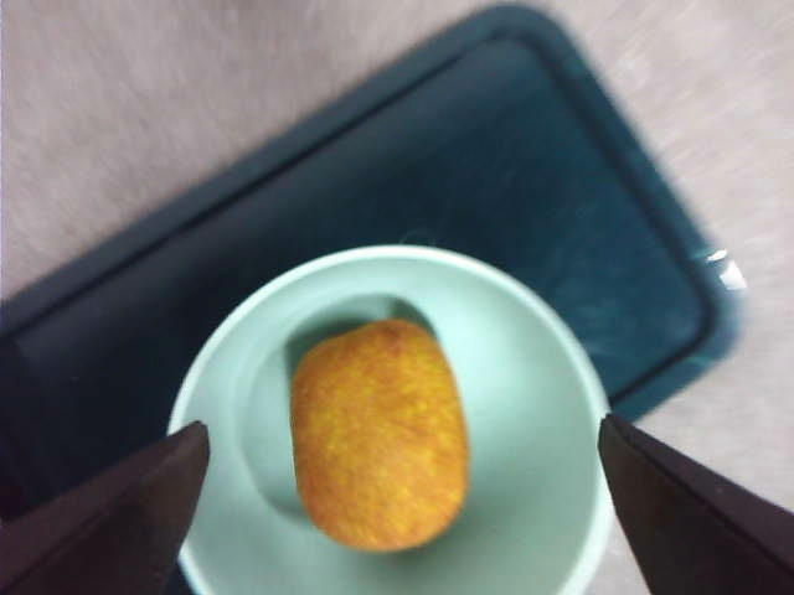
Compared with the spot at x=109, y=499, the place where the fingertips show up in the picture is higher.
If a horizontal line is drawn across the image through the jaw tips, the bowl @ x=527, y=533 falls below it.
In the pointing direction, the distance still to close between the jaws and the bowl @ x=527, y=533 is 3.4 cm.
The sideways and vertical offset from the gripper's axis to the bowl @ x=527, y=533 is 3.7 cm right and 5.9 cm down.
